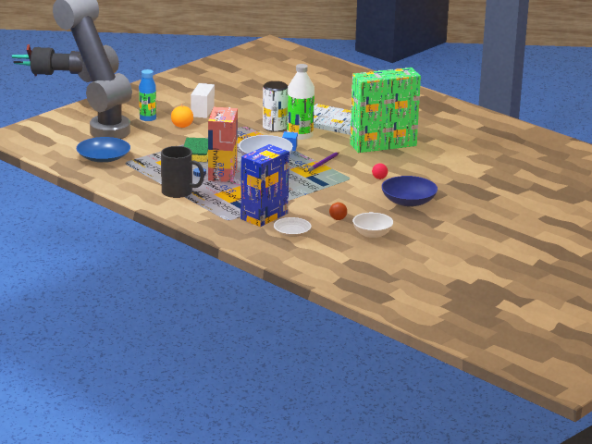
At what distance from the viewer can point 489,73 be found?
594.2 centimetres

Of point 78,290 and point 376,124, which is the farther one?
point 78,290

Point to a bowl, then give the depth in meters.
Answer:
[292,227], 4.112 meters

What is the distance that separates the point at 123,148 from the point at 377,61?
2.50 m

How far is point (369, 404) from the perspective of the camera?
14.959 feet

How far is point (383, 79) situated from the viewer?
14.612ft

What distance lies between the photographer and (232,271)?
5212 mm

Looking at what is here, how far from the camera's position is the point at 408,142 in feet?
14.94

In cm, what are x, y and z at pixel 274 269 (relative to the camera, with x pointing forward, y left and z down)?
(392.5, 4.9, 10.7)

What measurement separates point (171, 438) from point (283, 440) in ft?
0.92

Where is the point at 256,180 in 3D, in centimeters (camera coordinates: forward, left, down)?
(407.2, 9.1, -9.6)

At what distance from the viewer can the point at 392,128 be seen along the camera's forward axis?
452.0 cm

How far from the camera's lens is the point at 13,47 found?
22.526 ft

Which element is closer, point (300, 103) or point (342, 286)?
point (342, 286)

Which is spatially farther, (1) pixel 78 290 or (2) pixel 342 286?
(1) pixel 78 290

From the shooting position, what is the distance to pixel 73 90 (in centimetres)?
648.0

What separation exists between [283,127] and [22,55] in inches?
29.27

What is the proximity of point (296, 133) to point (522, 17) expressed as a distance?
1545mm
